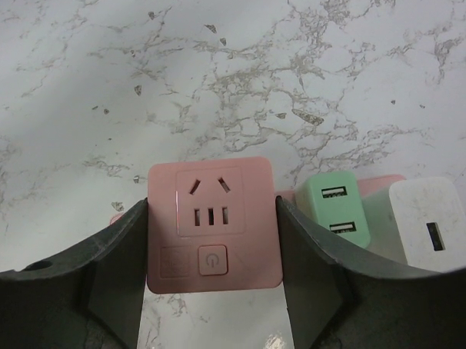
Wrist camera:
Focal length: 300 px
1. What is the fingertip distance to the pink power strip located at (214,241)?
2.1cm
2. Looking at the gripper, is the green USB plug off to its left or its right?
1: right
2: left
1
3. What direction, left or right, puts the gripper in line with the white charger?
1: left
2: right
2
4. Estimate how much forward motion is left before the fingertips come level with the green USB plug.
0.5cm
